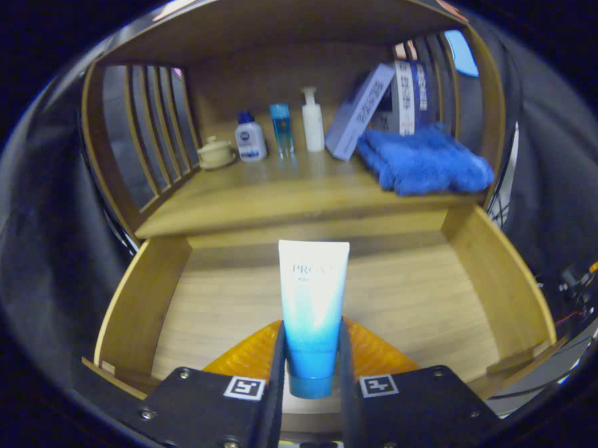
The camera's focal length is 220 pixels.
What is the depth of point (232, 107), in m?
0.415
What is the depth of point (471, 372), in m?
0.161
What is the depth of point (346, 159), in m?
0.374
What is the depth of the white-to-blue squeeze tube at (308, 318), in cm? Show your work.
Real size ≈ 3.5 cm
Edge pixels: (282, 318), (341, 320)
Size in pixels = √((341 − 282)² + (320 − 318)²) = 59 px
Depth = focal length × real size ÷ size in pixels = 220 × 3.5 ÷ 59 = 13.1 cm
